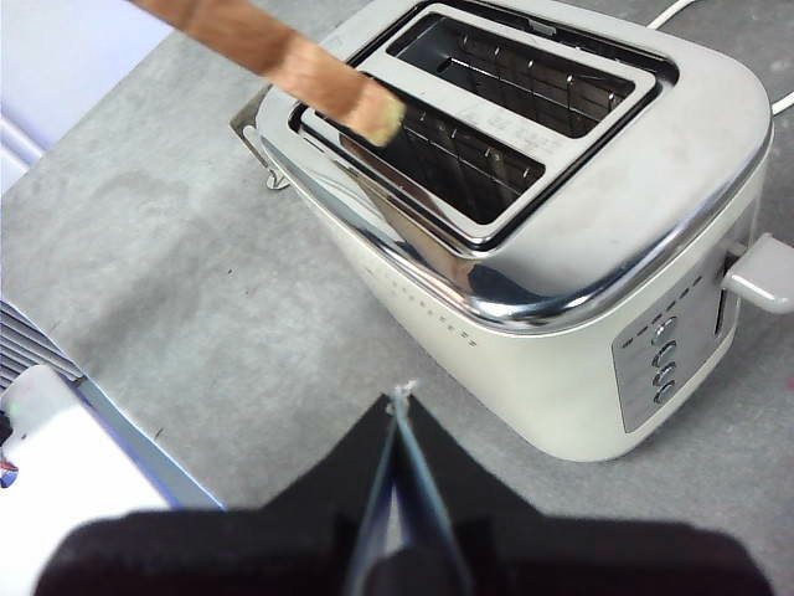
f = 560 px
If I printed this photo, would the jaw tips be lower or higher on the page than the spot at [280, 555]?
higher
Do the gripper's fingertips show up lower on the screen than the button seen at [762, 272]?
yes
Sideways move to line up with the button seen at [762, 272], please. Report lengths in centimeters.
right 14.0 centimeters
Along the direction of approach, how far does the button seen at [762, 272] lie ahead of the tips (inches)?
3.7 inches
